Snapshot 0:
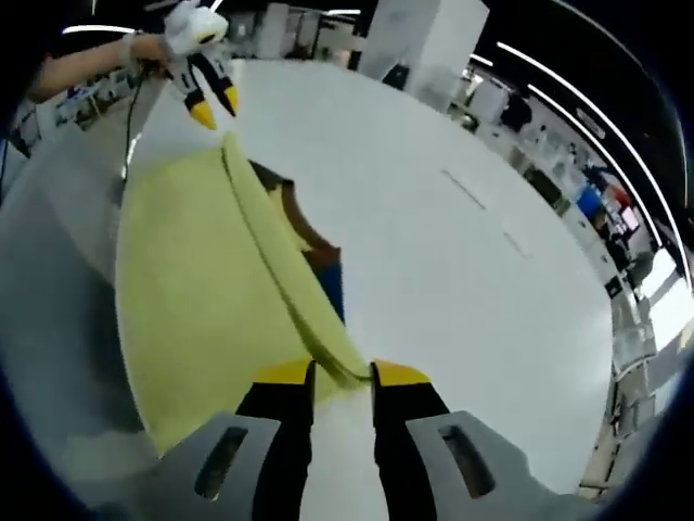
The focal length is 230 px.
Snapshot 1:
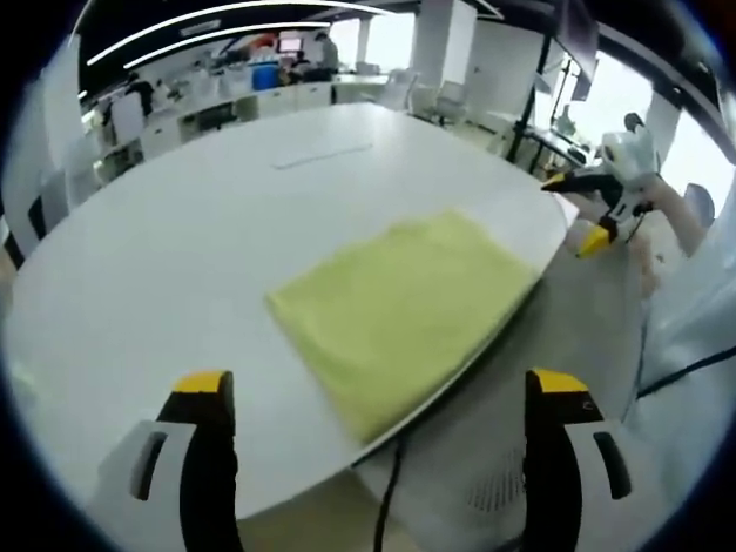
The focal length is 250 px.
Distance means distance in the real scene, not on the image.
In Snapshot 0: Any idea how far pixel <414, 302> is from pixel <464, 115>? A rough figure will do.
322cm
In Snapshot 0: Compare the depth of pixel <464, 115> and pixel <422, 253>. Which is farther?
Pixel <464, 115>
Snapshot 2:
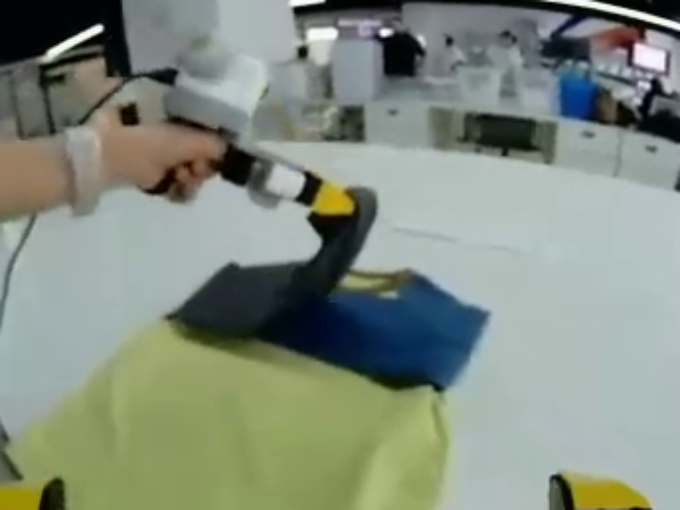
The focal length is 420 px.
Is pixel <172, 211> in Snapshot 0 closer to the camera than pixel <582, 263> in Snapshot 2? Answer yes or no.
Yes
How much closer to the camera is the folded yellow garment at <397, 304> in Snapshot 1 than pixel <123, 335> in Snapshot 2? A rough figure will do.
13cm
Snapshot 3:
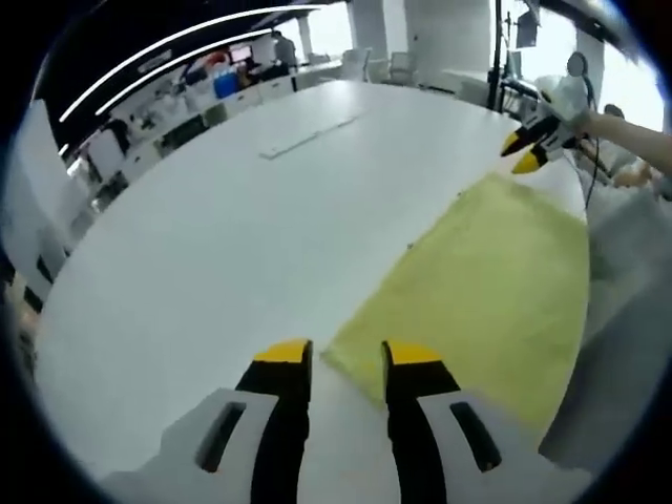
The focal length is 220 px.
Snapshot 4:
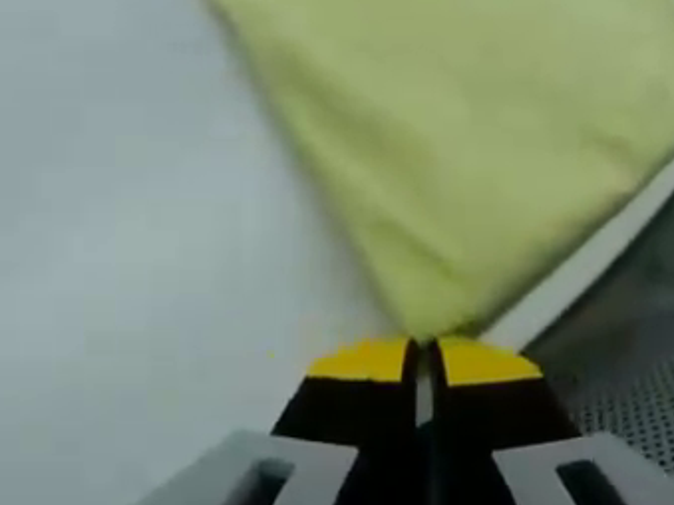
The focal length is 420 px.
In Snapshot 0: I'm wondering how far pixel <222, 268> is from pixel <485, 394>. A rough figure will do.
29cm
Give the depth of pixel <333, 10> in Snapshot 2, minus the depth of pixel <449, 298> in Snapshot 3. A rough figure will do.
538cm
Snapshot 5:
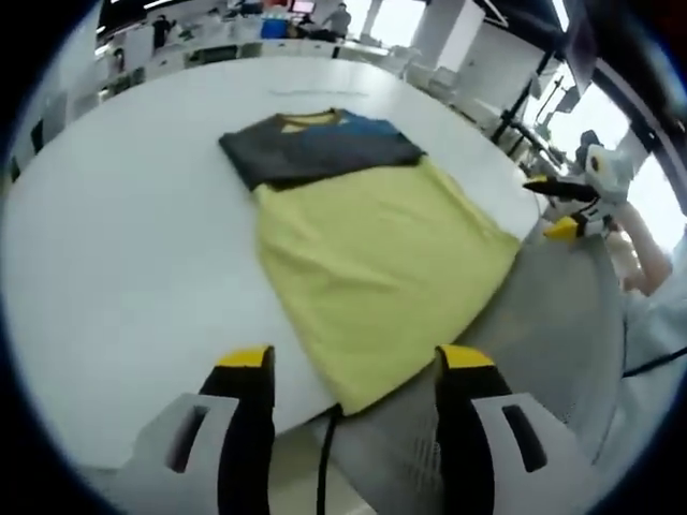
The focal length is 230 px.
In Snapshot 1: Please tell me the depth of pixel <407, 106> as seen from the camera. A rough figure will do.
217cm
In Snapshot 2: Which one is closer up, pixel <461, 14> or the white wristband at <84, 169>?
The white wristband at <84, 169>
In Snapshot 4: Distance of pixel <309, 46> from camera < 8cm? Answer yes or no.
No
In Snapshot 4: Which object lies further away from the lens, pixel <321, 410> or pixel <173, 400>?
Pixel <173, 400>
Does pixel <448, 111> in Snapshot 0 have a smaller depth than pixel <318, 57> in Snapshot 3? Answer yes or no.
Yes
